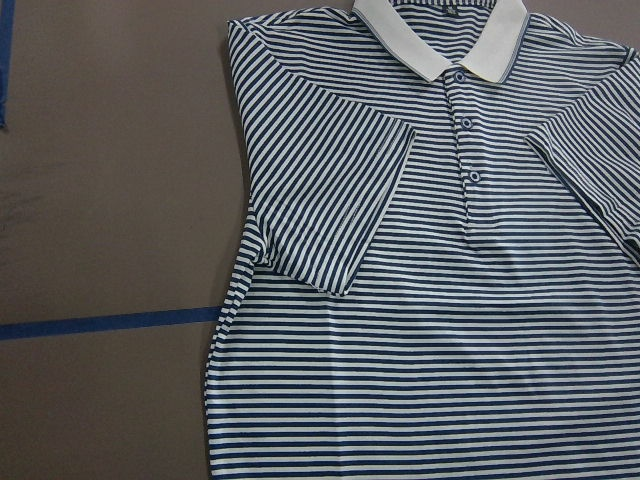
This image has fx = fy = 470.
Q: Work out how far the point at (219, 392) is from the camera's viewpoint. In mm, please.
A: Roughly 315 mm from the viewpoint.
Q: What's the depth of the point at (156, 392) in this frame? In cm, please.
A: Around 30.9 cm.
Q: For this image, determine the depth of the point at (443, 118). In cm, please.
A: Around 41.9 cm.
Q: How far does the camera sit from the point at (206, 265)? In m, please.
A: Around 0.341 m.
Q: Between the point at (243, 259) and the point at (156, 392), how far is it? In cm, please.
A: Looks like 10.7 cm.
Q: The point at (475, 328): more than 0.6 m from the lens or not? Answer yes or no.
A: No.
